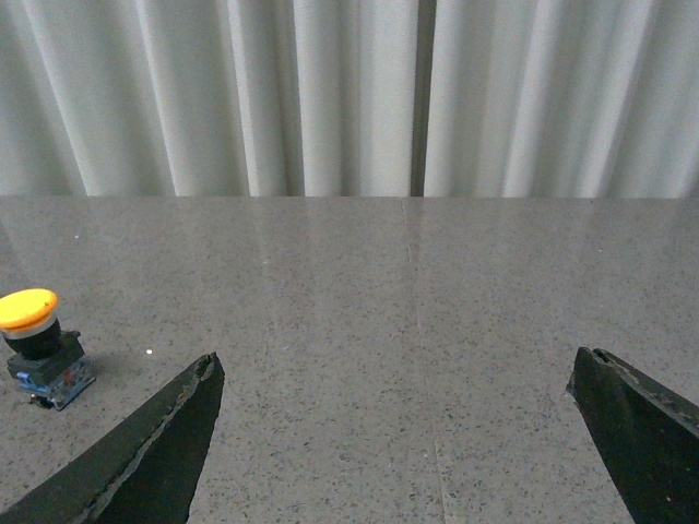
Operator: How far is the yellow cap at <27, 308> in front of your fingers, counting only the direction they point (centimetres)? A rough figure will do. Leave out the unit.
Robot: 15
Operator: Is the yellow cap at <27, 308> left or right of the gripper, and by how much (centimetres)? A rough figure will do.
Robot: 22 left
